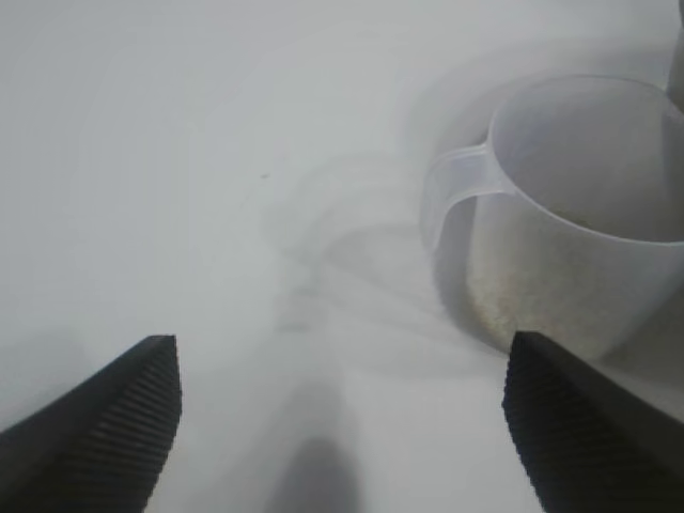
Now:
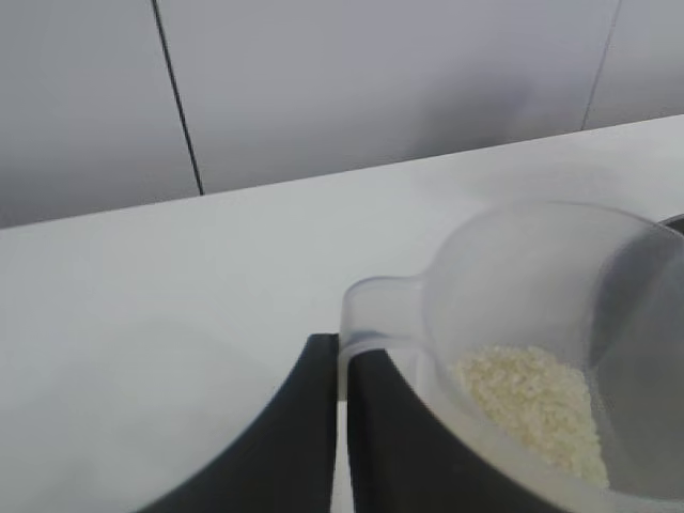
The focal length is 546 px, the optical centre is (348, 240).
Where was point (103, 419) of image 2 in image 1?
[125, 146]
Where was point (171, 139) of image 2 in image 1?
out of view
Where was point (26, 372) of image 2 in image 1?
[44, 104]
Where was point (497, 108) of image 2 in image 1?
out of view
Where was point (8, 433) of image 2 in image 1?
[26, 151]
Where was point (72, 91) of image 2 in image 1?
out of view
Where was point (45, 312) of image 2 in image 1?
[64, 56]
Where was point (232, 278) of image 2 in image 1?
[262, 40]
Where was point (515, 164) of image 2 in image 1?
out of view
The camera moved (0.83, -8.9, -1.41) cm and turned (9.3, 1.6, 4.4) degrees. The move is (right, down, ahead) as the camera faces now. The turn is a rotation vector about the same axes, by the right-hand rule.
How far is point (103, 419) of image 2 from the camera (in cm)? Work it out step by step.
In image 1: (125, 146)
Lens distortion: small
Corrected for the turn = (125, 146) rotated by (-9.3, -1.6, -4.4) degrees = (107, 253)
Disparity in y = 253 - 419 = -166 px
Pixels from centre = 253 - 240 = 13 px
Depth = (focal length * move down - pixels from centre * move ahead) / disparity = (546 * (-8.9) - 13 * (-1.41)) / (-166) = (-4859.4 - (-18.33)) / (-166) = -4841.07 / (-166) = 29.2 cm
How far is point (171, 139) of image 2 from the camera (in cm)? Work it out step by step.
In image 1: out of view, so can't triangulate
Estimated depth ~ 48.0 cm
